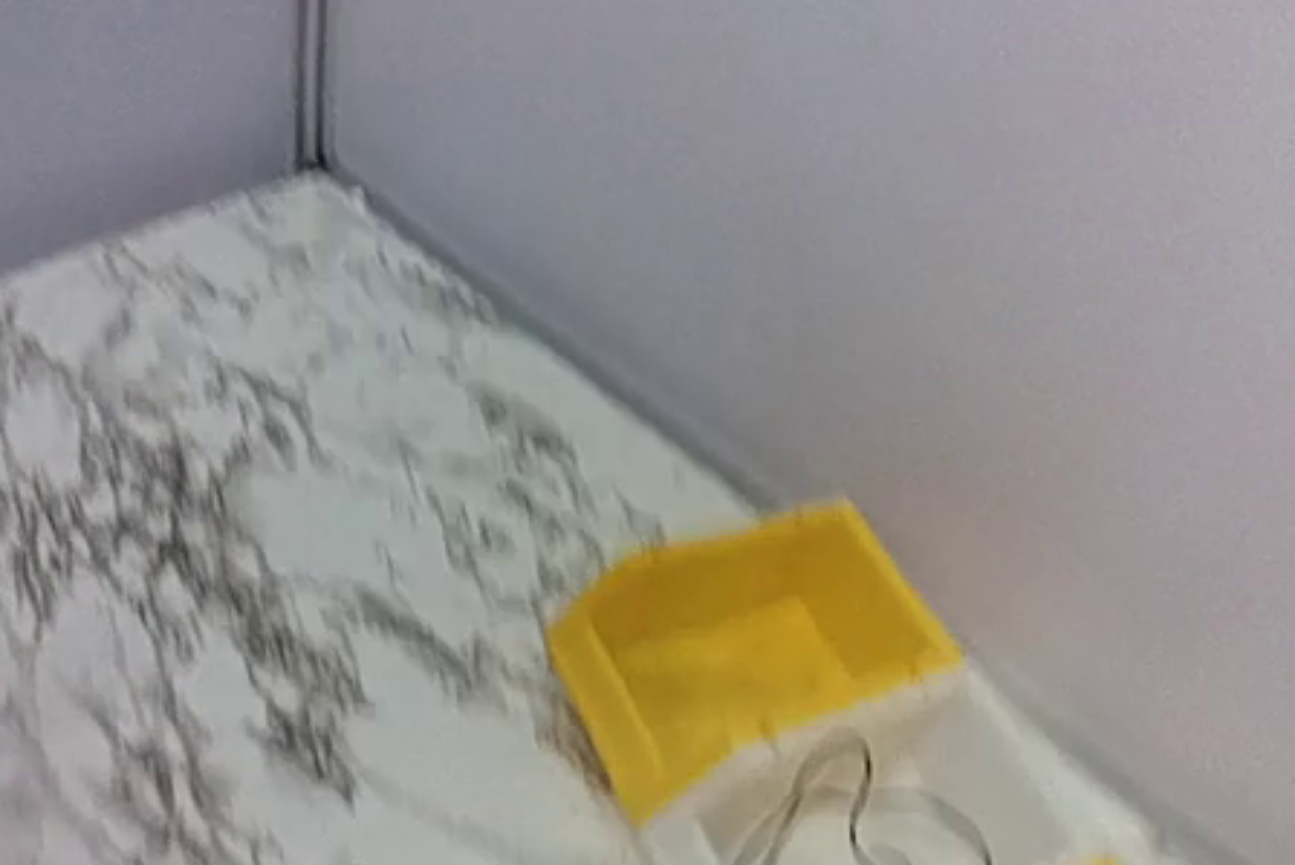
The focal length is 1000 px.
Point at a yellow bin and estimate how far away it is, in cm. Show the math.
Position in the image: (721, 643)
Endpoints: (581, 716), (889, 562)
Apparent size = sqrt((889 - 581)**2 + (716 - 562)**2) = 344 px
Physical size ~ 18.7 cm
Depth = focal length * physical size / apparent size = 1000 * 18.7 / 344 = 54.4 cm
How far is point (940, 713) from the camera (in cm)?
47.3
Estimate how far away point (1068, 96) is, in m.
0.435
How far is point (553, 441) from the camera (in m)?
0.692
